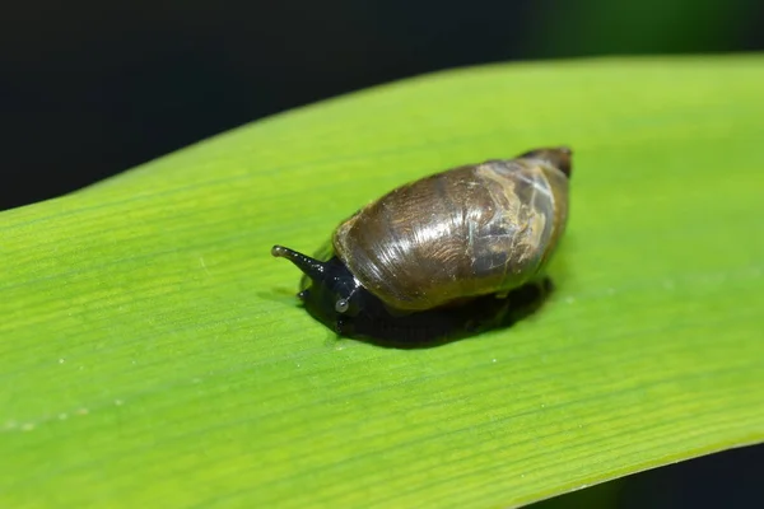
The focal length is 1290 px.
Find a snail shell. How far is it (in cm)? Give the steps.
Location: (460, 232)
Endpoints: (350, 270), (567, 194)
Apparent size = √((567 - 350)² + (270 - 194)²) = 230 px
Actual size ≈ 1.0 cm
Depth = focal length · actual size / apparent size = 1290 · 1.0 / 230 = 5.6 cm
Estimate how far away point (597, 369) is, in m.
0.058
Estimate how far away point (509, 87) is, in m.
0.069
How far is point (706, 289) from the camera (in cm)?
6.4
